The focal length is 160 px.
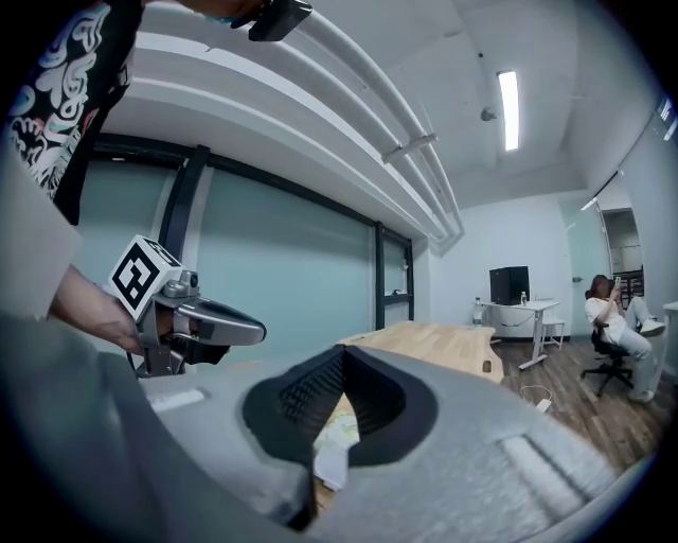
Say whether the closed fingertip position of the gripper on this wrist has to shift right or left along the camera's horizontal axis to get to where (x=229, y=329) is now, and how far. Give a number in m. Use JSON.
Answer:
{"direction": "left", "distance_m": 0.117}

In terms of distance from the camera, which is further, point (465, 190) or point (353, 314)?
point (465, 190)

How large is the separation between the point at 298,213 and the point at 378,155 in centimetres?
81.0

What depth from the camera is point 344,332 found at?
1.420 metres

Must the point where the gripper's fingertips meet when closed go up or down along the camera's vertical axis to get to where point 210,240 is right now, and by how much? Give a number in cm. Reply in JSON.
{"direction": "up", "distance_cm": 20.9}

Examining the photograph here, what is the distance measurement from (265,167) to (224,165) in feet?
0.828

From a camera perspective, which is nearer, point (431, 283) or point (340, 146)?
point (340, 146)

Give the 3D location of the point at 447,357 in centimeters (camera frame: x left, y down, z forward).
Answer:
(-46.4, 39.5, 57.9)

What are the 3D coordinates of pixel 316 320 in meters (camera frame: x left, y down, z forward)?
(0.202, 0.412, 1.211)

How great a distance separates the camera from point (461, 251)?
2.649m

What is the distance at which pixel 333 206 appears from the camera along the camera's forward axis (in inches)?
52.65

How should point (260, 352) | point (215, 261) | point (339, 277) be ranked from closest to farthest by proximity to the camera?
point (215, 261)
point (260, 352)
point (339, 277)

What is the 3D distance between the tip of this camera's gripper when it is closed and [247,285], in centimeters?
96.3

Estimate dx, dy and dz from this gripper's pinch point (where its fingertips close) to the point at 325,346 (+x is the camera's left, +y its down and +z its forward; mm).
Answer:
(129, 596, 1146)

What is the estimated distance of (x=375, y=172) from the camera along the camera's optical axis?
3.997ft

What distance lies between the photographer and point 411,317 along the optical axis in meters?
2.304

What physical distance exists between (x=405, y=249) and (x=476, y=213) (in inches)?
69.14

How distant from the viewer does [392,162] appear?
42.95 inches

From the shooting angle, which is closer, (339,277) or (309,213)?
(309,213)

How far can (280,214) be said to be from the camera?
41.67 inches

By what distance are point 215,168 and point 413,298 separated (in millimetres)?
2668

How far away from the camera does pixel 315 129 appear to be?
0.797 meters

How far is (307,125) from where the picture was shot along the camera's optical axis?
76.1 cm

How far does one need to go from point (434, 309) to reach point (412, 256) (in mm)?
927

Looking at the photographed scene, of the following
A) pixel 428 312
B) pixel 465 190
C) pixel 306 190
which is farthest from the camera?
pixel 465 190

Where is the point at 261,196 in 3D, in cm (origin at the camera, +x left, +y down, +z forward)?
(54.4, -48.0, 96.2)

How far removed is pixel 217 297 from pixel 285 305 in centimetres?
43.3
